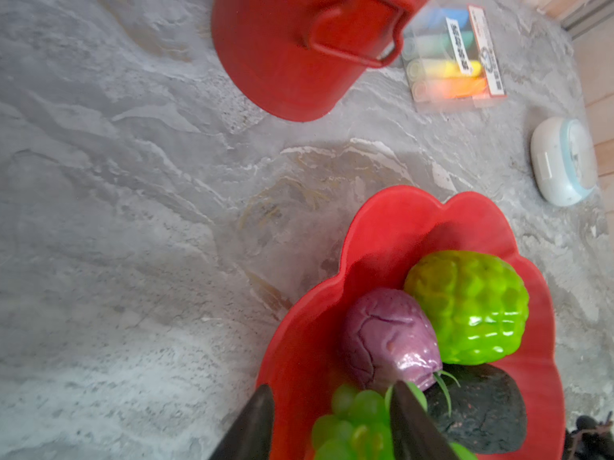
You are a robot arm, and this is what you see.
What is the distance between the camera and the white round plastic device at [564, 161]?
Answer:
Roughly 12 inches
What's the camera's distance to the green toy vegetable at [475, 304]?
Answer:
Roughly 6 inches
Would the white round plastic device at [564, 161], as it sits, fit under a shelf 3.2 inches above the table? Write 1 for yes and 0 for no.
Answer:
1
